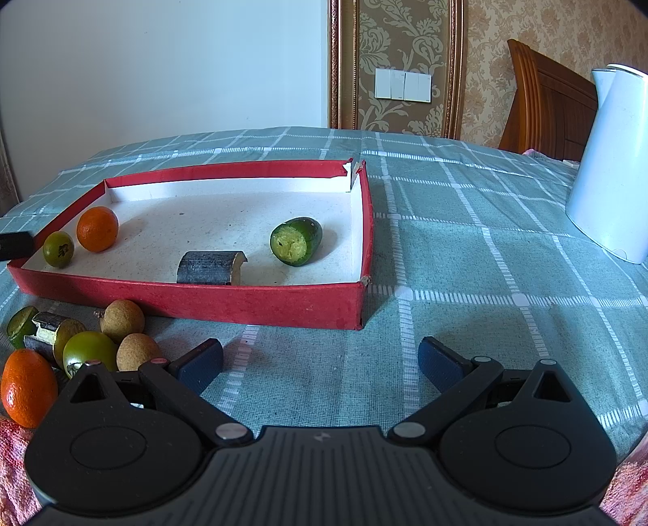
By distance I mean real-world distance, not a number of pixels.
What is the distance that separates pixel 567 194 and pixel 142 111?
107.2 centimetres

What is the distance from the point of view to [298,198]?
0.29m

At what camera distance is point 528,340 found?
0.15 meters

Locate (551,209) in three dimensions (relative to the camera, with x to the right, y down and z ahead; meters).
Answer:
(0.303, -0.080, 0.309)

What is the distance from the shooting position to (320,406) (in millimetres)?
130

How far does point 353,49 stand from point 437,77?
0.27 metres

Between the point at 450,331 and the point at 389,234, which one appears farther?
the point at 389,234

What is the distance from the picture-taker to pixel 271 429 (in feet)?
0.18

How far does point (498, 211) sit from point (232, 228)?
27.8 centimetres

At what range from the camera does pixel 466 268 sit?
212mm

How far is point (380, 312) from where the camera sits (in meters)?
0.18

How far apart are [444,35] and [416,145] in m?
0.52

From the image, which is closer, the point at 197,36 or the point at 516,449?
the point at 516,449

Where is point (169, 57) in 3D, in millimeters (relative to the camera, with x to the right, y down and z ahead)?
(-439, -615, 633)

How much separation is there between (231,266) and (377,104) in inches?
30.33

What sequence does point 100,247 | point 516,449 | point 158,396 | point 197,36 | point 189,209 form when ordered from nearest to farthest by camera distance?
point 516,449 → point 158,396 → point 100,247 → point 189,209 → point 197,36

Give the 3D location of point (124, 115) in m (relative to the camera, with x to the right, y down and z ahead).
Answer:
(-0.612, -0.480, 0.705)

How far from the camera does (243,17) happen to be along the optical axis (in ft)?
1.98

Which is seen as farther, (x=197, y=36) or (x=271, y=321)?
(x=197, y=36)

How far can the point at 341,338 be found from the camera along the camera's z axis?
163mm

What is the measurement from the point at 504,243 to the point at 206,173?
1.015 ft

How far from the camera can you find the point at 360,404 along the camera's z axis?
0.13m

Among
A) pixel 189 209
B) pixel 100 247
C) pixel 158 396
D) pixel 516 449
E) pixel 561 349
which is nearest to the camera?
pixel 516 449
